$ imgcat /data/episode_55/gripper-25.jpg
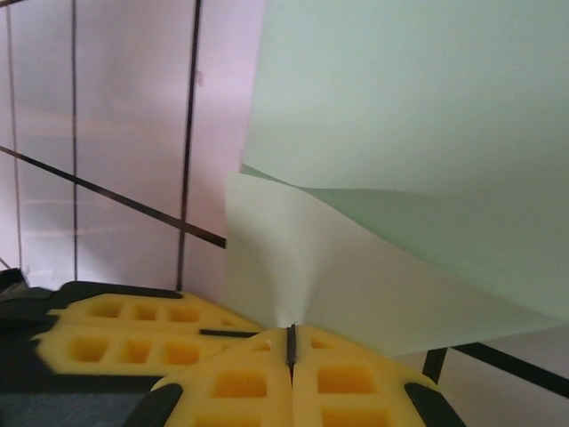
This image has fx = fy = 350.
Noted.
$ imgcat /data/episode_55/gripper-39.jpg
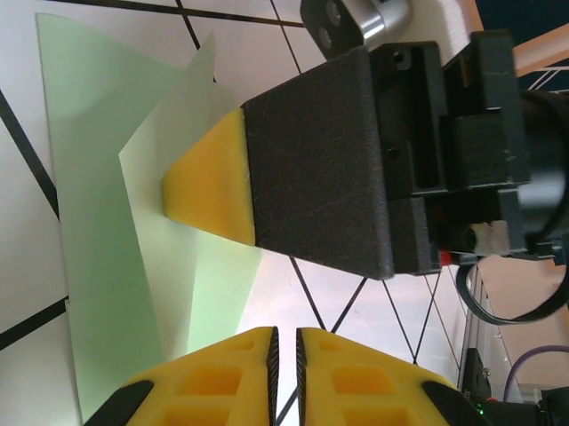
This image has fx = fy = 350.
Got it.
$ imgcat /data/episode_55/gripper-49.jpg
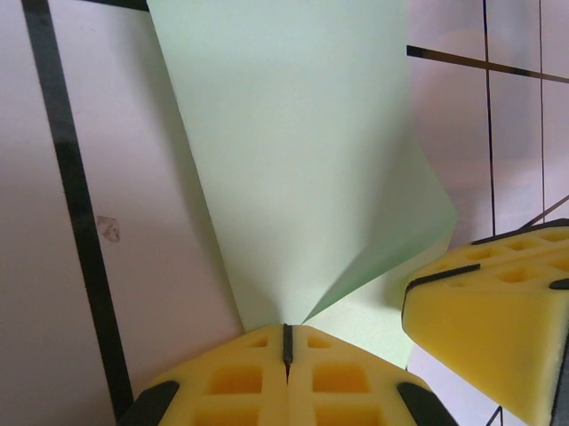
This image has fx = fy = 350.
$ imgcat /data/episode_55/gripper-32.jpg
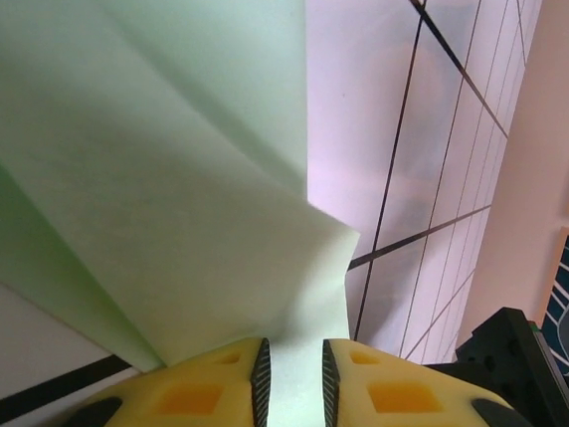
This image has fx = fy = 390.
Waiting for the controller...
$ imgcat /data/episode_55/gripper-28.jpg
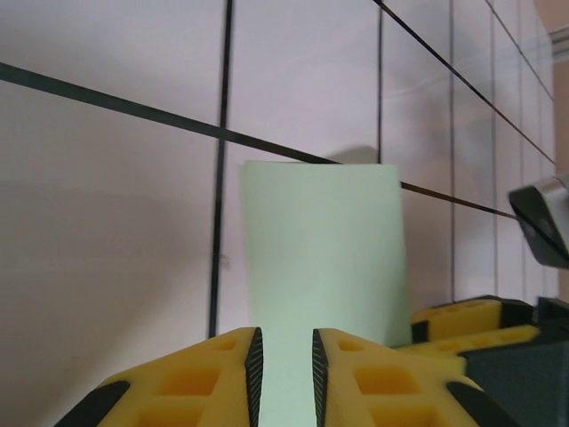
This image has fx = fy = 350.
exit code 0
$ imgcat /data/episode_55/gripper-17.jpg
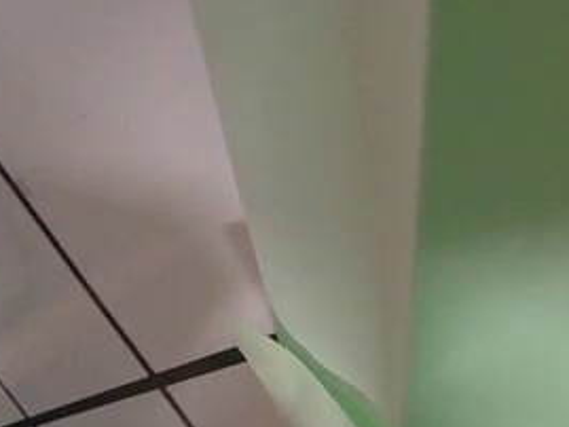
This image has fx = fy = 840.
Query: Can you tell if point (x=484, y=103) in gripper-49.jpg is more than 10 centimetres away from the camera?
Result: yes
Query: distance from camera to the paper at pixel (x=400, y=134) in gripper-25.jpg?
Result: ~8.4 centimetres
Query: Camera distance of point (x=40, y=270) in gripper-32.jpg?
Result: ~5.4 centimetres
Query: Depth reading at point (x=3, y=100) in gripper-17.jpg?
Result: ~18.8 centimetres
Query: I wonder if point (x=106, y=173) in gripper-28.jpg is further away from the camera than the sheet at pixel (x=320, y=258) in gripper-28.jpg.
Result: no
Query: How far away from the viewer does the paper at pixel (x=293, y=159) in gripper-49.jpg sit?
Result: ~9.7 centimetres
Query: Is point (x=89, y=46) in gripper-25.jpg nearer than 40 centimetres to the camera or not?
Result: yes
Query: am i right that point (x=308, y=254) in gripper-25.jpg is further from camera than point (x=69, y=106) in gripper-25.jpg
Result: no
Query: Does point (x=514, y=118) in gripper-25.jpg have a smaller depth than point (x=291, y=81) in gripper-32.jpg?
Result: yes
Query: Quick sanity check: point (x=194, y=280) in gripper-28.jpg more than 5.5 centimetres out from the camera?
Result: yes
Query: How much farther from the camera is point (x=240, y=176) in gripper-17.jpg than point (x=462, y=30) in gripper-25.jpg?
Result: 7.3 centimetres
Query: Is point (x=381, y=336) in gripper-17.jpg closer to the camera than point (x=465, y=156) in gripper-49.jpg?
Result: yes
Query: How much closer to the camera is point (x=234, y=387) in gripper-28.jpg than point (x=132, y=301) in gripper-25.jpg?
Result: 5.3 centimetres
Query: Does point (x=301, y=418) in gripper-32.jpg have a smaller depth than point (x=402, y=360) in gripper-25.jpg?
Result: no
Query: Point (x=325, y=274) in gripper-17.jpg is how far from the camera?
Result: ~14.6 centimetres
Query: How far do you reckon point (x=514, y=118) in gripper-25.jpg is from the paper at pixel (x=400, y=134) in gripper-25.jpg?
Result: ~2.3 centimetres
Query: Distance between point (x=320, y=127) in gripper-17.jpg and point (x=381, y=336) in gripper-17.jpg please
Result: ~4.0 centimetres
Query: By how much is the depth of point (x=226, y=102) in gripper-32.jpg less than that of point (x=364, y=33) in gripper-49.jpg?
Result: 4.0 centimetres
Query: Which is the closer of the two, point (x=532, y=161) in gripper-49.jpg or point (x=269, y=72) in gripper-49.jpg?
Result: point (x=269, y=72) in gripper-49.jpg
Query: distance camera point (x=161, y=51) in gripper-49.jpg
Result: ~7.3 centimetres
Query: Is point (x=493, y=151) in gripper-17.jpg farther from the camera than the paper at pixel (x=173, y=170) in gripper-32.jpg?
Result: yes
